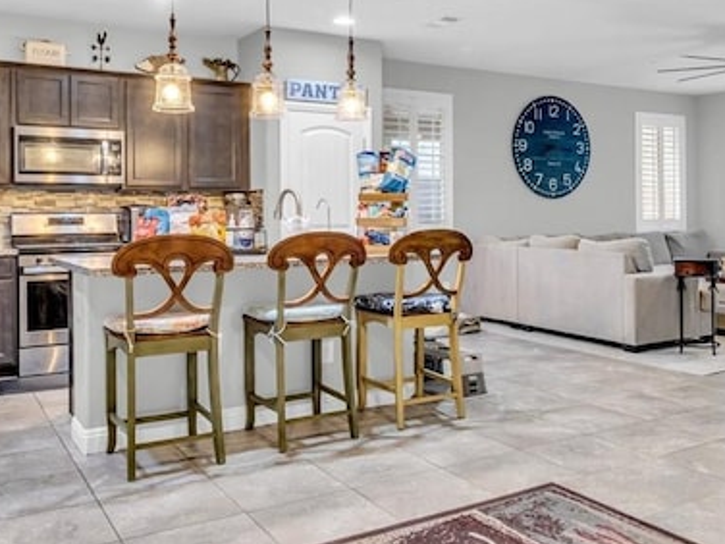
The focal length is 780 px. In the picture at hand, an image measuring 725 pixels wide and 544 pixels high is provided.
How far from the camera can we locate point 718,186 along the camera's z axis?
10.2 metres

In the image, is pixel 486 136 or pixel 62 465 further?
pixel 486 136

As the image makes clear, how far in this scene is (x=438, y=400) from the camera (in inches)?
173

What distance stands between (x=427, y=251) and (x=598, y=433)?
4.35 ft

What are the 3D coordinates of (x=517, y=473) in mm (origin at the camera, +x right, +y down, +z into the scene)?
(700, 905, 3496)

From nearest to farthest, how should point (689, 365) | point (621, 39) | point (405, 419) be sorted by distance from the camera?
point (405, 419), point (689, 365), point (621, 39)

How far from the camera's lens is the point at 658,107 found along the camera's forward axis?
33.4 ft

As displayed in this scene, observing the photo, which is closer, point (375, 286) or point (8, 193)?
point (375, 286)

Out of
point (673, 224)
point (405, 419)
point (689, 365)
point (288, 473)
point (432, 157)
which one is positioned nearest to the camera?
point (288, 473)

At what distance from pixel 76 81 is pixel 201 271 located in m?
3.17

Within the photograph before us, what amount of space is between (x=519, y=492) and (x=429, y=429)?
107cm

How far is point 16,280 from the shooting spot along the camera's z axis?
6.06 metres

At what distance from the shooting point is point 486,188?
29.4ft

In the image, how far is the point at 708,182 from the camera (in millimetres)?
10386

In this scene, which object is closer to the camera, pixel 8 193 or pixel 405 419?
pixel 405 419

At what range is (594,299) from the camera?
667 cm

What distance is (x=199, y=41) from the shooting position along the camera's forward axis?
7.36 meters

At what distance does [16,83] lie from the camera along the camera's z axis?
6.39 meters

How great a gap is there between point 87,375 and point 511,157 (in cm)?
618

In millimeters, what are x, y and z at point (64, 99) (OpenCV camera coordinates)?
(-2354, -1385, 6552)

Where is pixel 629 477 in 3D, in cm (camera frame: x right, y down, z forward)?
(118, 91, 337)

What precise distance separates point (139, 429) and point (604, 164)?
7.34 meters

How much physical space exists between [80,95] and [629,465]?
5.20m
